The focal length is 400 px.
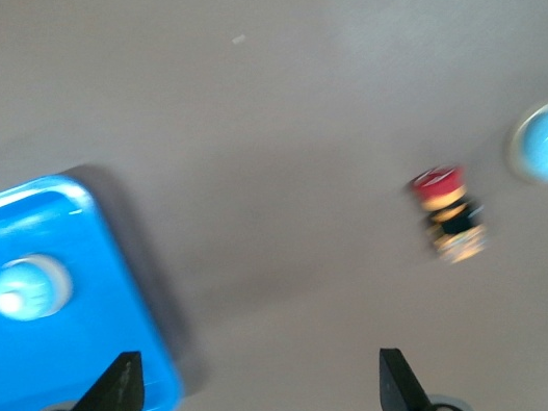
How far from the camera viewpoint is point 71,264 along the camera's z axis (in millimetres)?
407

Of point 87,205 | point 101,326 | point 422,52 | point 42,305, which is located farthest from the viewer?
point 101,326

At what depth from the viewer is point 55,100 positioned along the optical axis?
37.1 cm

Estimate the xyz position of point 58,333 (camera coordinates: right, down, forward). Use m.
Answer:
(-0.227, 0.135, 0.428)

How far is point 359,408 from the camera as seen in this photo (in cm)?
41.8

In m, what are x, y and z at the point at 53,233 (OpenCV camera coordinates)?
(-0.217, 0.028, 0.400)

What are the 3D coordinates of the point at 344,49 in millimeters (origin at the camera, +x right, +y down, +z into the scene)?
(59, -131, 336)

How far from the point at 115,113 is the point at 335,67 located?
200 millimetres

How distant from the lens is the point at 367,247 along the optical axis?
37.5 cm

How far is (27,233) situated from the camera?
0.40m

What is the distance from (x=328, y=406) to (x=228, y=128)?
11.98 inches

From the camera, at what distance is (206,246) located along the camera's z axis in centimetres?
39.1

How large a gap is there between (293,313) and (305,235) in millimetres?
82

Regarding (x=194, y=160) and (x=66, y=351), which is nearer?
(x=194, y=160)

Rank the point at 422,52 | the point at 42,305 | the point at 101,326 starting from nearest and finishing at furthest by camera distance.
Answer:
the point at 422,52 → the point at 42,305 → the point at 101,326

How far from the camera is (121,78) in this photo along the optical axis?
1.182ft

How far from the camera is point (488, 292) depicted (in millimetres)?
374

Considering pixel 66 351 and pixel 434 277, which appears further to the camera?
pixel 66 351

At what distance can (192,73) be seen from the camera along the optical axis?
353mm

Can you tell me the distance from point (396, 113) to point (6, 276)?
0.38 metres

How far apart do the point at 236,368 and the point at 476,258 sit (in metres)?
0.26

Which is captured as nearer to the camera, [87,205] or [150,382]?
[87,205]

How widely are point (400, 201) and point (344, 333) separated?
0.14 metres
